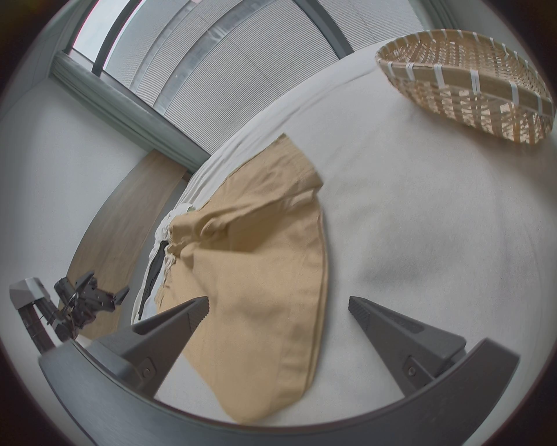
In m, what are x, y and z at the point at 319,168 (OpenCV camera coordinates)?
(0.054, -0.071, 0.184)

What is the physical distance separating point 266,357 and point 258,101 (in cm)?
127.0

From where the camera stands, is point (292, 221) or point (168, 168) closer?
point (292, 221)

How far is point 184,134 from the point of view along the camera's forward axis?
41.81 inches

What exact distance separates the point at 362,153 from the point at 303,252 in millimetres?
130

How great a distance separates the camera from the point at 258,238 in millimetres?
183

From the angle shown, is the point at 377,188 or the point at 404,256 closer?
the point at 404,256

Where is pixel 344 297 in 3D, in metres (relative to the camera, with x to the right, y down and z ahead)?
(0.048, 0.053, 0.096)

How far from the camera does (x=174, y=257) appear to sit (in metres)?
0.361

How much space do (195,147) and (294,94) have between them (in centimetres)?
98.3

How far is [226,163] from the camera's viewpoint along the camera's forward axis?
0.545 meters

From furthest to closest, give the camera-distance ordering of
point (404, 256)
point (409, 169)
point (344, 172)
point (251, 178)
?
point (251, 178)
point (344, 172)
point (409, 169)
point (404, 256)

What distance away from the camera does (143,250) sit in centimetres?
77.2

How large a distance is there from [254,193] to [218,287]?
0.157m

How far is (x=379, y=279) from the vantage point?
0.281 ft

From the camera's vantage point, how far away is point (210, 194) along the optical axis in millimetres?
487

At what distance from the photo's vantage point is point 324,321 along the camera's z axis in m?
0.096

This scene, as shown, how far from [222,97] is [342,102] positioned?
3.505 ft

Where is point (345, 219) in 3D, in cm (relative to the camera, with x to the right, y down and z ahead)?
(6.0, -0.4, 12.6)

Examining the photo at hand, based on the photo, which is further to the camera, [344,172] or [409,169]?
[344,172]

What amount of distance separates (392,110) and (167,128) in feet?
4.785

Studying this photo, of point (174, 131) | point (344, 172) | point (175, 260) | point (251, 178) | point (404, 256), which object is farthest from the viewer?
point (174, 131)

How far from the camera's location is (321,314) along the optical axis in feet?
0.302
